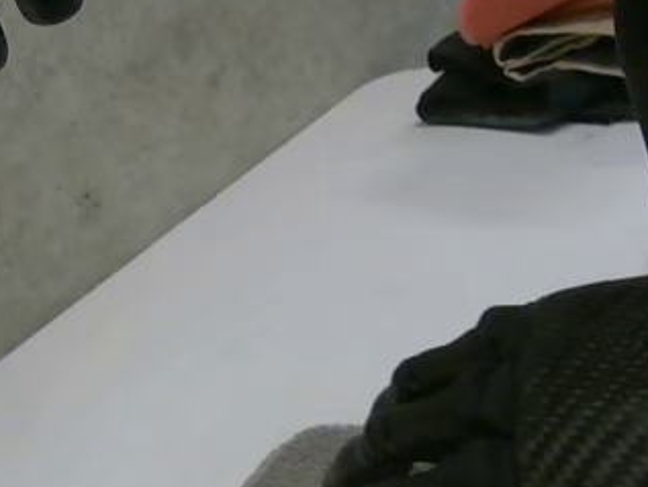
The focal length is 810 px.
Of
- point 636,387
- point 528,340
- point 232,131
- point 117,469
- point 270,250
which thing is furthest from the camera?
point 232,131

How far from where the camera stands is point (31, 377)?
63.0 centimetres

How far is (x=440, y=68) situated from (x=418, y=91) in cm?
13.8

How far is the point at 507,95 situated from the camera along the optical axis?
0.69 metres

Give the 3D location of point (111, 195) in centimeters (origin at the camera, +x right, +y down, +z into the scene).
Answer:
(-20.6, -4.6, 76.7)

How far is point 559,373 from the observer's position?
7.88 inches

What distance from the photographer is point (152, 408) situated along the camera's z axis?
1.677 feet

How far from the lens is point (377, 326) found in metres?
0.50

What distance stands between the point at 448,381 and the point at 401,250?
0.35 meters

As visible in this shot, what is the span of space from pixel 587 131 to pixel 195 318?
336 mm

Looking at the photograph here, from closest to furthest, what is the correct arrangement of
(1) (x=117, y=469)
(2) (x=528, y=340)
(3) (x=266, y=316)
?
(2) (x=528, y=340), (1) (x=117, y=469), (3) (x=266, y=316)

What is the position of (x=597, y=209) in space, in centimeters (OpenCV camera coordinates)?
(17.6, -2.2, 52.5)

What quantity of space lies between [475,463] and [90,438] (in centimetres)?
36.5

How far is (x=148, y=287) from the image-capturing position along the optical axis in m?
0.70

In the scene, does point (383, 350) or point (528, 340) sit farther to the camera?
point (383, 350)

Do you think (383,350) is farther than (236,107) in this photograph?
No

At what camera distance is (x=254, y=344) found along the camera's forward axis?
53.4 centimetres

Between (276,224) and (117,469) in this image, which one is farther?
(276,224)

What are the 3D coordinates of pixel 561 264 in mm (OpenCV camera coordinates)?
(141, 13, 485)

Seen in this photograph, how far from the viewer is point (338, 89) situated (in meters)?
0.99

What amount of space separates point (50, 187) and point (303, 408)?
15.27 inches

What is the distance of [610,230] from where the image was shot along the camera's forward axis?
49.7cm

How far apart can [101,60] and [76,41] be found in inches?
1.17
